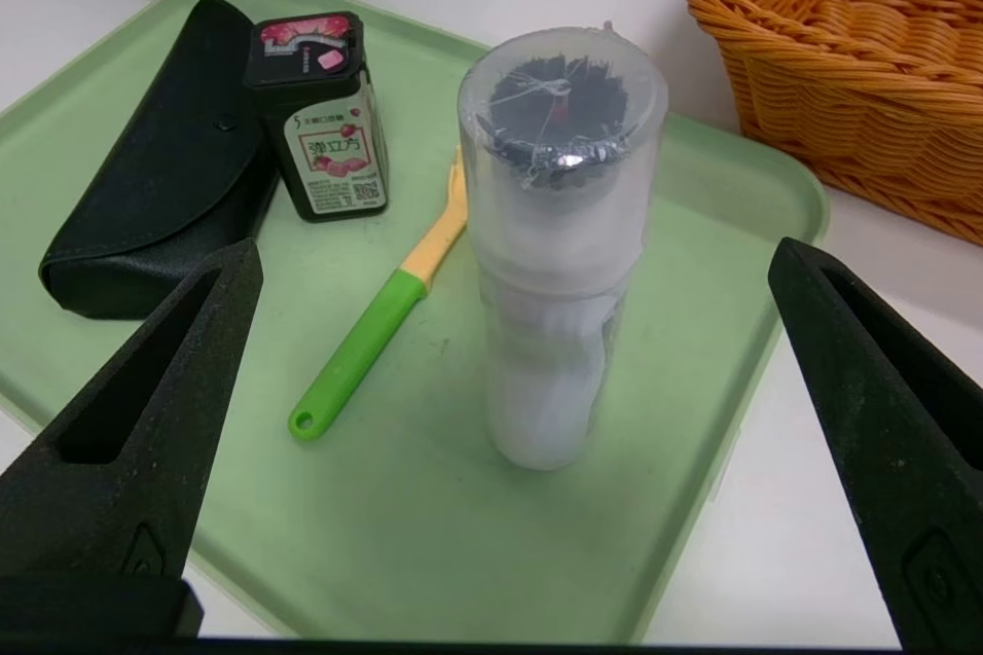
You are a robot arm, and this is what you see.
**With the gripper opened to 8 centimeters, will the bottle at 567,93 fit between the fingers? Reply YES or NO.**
YES

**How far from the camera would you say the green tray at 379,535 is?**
22.6 centimeters

